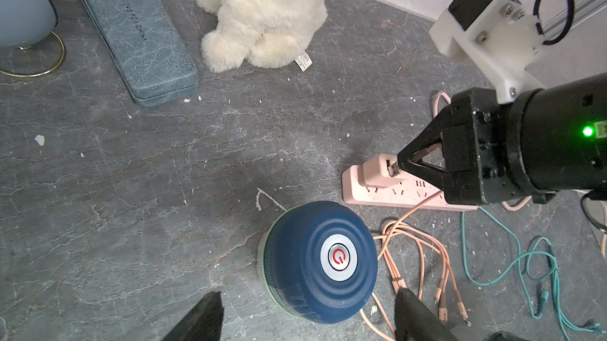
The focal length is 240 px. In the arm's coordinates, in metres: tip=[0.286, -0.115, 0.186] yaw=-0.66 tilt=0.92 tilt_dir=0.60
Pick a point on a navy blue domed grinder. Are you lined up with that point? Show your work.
Navy blue domed grinder: at (317, 262)
Spot straight below the gripper: (245, 287)
Error right in the image ≈ 0.030 m
Error up in the image ≈ 0.018 m
Image right, in the arm's axes = (cos(yaw), sin(yaw)) = (cos(-0.66), sin(-0.66)) = (0.790, -0.613)
Image up, in the arm's axes = (-sin(yaw), cos(yaw)) = (0.613, 0.790)
Move = error right × image right + error up × image up = 0.030 × (0.790, -0.613) + 0.018 × (0.613, 0.790) = (0.035, -0.004) m
Goal = tip + move = (0.286, -0.115) + (0.035, -0.004) = (0.321, -0.119) m
Distance to move = √(0.035² + (-0.004)²) = 0.035 m
Lined up (within 0.02 m)? 0.035 ≥ 0.02, so no
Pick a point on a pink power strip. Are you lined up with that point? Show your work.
Pink power strip: at (371, 187)
Spot straight below the gripper: (245, 287)
Error right in the image ≈ 0.140 m
Error up in the image ≈ 0.106 m
Image right, in the arm's axes = (cos(yaw), sin(yaw)) = (cos(-0.66), sin(-0.66)) = (0.790, -0.613)
Image up, in the arm's axes = (-sin(yaw), cos(yaw)) = (0.613, 0.790)
Move = error right × image right + error up × image up = 0.140 × (0.790, -0.613) + 0.106 × (0.613, 0.790) = (0.176, -0.002) m
Goal = tip + move = (0.286, -0.115) + (0.176, -0.002) = (0.462, -0.117) m
Distance to move = √(0.176² + (-0.002)²) = 0.176 m
Lined up (within 0.02 m)? 0.176 ≥ 0.02, so no
